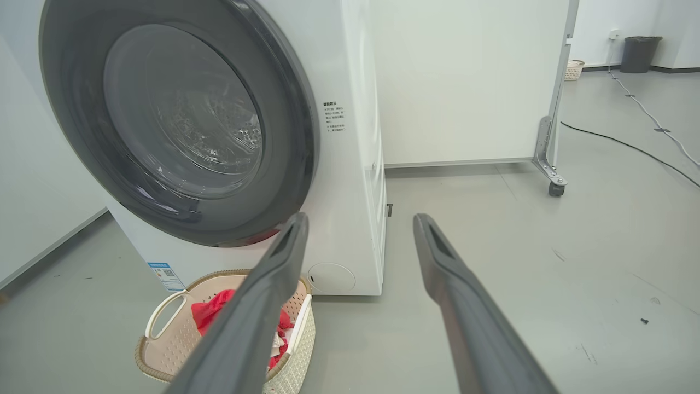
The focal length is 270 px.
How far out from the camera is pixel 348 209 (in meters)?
0.478

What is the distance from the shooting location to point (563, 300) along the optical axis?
21.91 inches

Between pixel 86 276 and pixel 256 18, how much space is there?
1021 mm

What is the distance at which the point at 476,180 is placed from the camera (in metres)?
1.029

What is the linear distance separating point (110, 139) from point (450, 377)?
73.5 cm

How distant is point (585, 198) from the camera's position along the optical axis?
835 millimetres

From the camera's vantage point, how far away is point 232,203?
0.480 metres

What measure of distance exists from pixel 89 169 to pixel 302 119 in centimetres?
43.5

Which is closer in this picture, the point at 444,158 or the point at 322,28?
the point at 322,28

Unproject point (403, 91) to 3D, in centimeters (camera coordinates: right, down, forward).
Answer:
(17.8, -41.4, 88.1)

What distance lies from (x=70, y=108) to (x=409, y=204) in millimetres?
874

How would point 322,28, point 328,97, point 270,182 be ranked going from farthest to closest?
point 270,182 → point 328,97 → point 322,28

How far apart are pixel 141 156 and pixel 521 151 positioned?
1108 millimetres

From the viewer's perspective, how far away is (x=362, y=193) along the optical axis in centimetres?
45.8

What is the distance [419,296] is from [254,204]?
417mm

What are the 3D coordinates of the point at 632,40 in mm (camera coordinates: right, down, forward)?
(2193, -1360, 1912)

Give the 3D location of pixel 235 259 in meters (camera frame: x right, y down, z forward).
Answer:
(-0.249, 0.094, 0.583)

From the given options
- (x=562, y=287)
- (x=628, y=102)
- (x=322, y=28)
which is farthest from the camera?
(x=628, y=102)

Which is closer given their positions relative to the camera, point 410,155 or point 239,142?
point 239,142

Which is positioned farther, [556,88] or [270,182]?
[556,88]

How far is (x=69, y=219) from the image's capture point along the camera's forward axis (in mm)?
1003

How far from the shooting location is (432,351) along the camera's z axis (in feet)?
1.674

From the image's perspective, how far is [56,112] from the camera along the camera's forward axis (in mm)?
416
